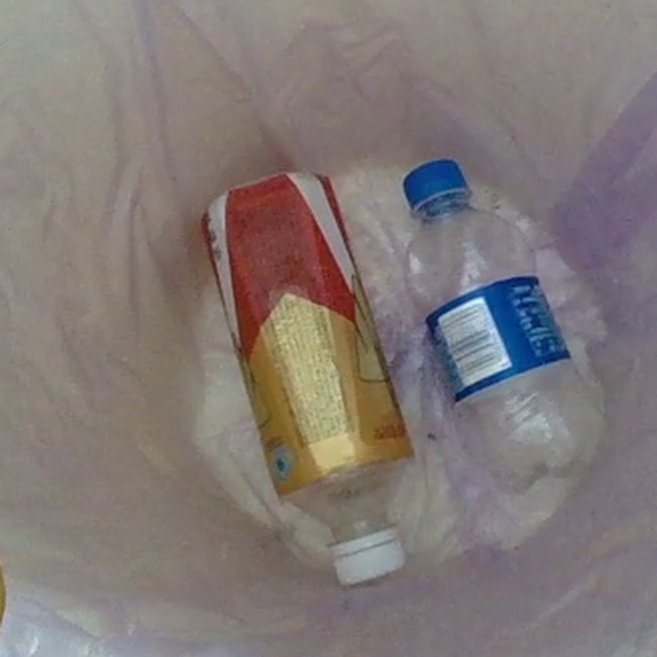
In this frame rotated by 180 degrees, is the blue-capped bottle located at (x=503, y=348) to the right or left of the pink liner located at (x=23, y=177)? left
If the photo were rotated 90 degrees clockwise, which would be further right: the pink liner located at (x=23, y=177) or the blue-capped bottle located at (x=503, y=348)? the pink liner
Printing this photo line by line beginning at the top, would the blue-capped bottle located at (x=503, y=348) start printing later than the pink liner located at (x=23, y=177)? yes
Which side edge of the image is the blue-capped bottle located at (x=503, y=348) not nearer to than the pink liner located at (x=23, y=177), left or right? left
